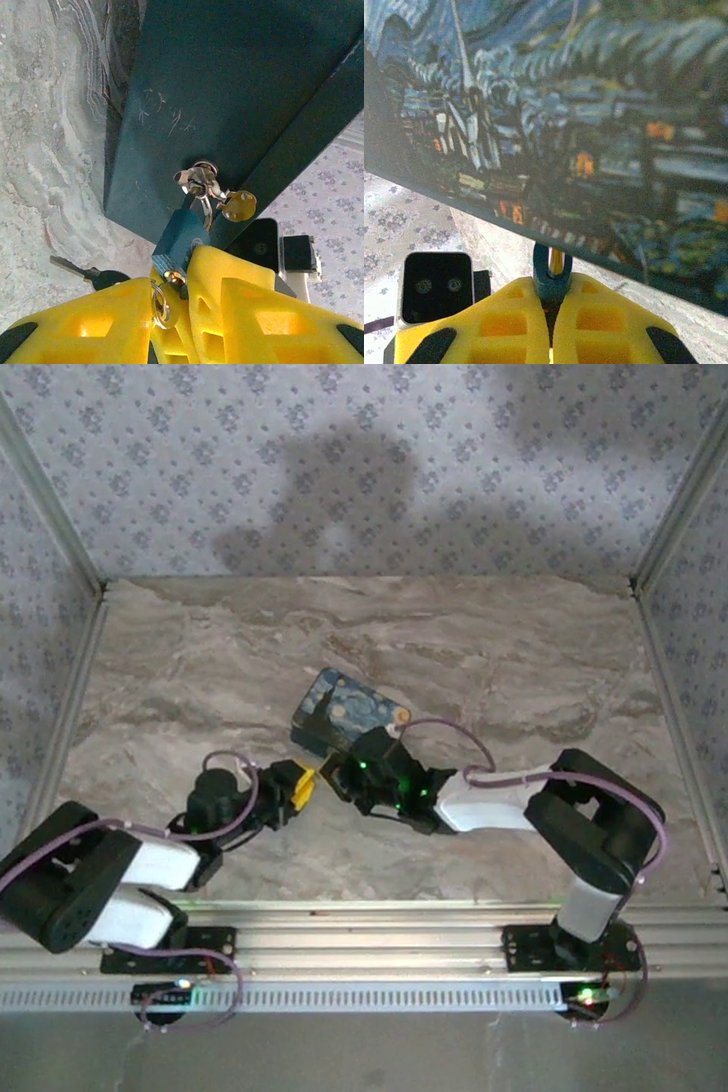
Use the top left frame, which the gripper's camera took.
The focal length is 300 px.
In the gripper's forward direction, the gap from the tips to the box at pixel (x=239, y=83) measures 3 cm.
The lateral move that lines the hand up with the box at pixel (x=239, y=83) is 2 cm to the right.
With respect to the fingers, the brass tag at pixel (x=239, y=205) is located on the right.
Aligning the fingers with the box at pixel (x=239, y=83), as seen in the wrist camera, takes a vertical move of 6 cm up.
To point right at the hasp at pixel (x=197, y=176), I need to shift 1 cm to the right and 2 cm up.
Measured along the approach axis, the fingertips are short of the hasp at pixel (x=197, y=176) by 4 cm.
